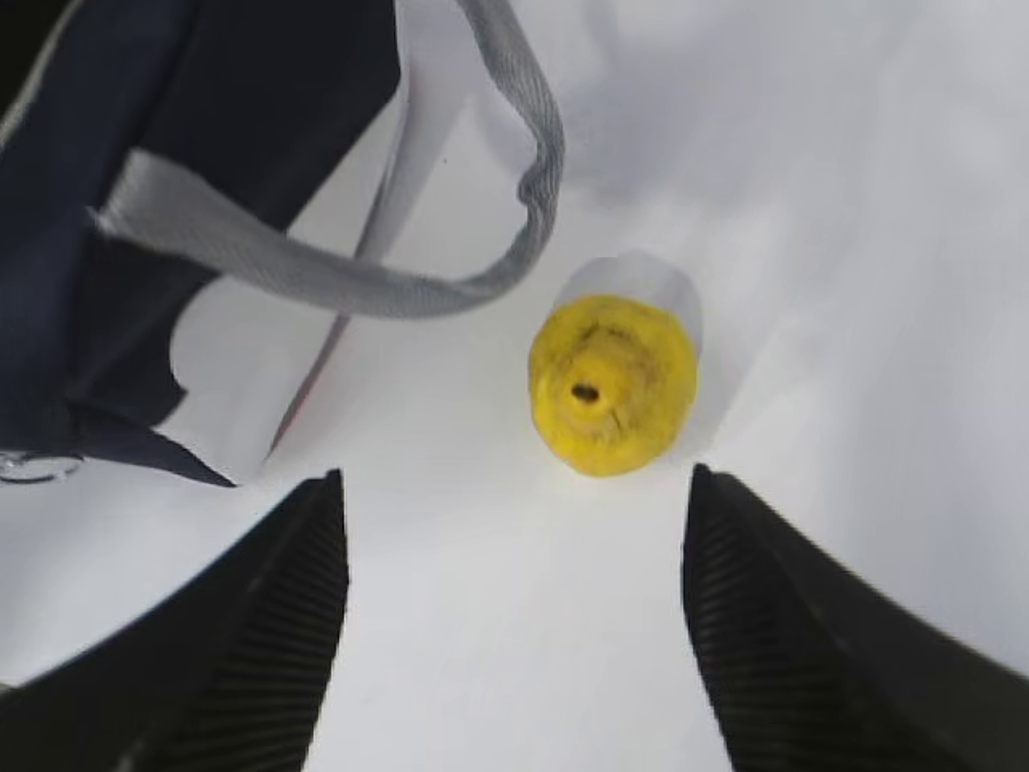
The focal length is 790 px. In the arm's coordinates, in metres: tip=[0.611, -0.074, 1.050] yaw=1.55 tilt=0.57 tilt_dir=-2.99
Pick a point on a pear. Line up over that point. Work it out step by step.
Pear: at (614, 380)
Spot straight below the gripper: (556, 479)
Error right in the image ~ 0.024 m
Error up in the image ~ 0.039 m
Image right, in the arm's axes = (cos(yaw), sin(yaw)) = (cos(1.55), sin(1.55)) = (0.021, 1.000)
Image up, in the arm's axes = (-sin(yaw), cos(yaw)) = (-1.000, 0.021)
Move = error right * image right + error up * image up = 0.024 * (0.021, 1.000) + 0.039 * (-1.000, 0.021) = (-0.038, 0.025) m
New position = tip + move = (0.611, -0.074) + (-0.038, 0.025) = (0.573, -0.049) m
Length of the move = sqrt((-0.038)**2 + 0.025**2) = 0.045 m
Lined up before moving (within 0.02 m)? 0.045 >= 0.02, so no
